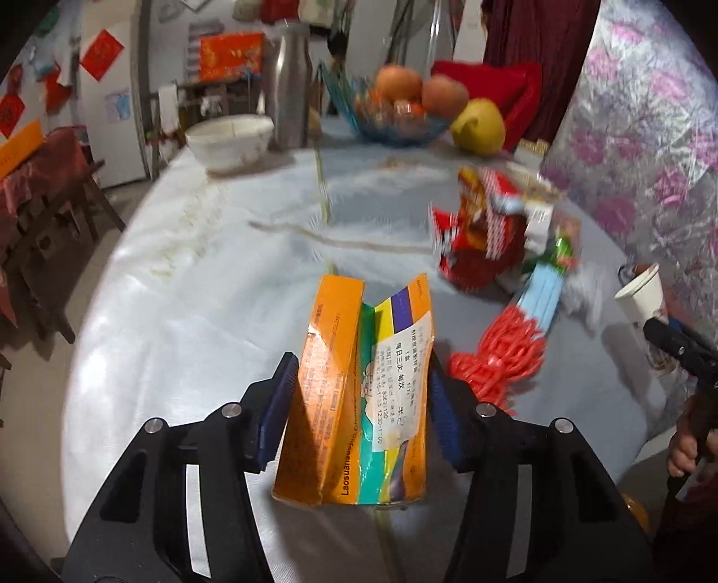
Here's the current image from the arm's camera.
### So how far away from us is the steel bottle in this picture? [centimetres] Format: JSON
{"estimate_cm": 31.1}

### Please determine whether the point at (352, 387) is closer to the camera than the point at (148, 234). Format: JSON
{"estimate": true}

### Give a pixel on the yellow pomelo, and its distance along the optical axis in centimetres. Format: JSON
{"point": [478, 126], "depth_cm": 45.8}

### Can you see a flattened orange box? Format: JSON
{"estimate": true}

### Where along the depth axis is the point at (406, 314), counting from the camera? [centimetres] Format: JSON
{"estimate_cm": 12.7}

